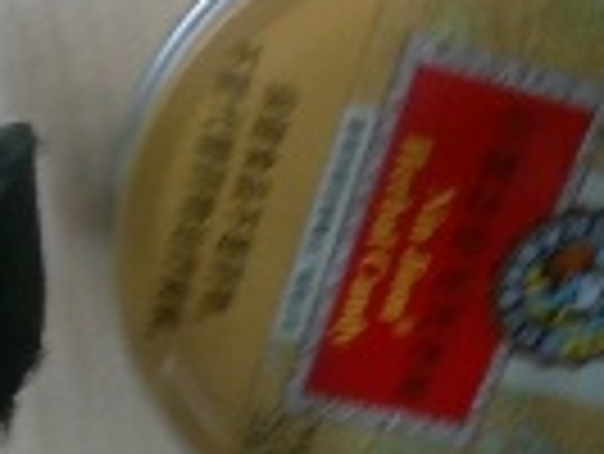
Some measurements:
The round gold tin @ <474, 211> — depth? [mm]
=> approximately 96 mm
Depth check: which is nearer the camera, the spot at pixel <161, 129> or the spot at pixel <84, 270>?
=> the spot at pixel <161, 129>
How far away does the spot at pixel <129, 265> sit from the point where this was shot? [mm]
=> approximately 96 mm
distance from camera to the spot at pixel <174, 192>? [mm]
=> approximately 92 mm
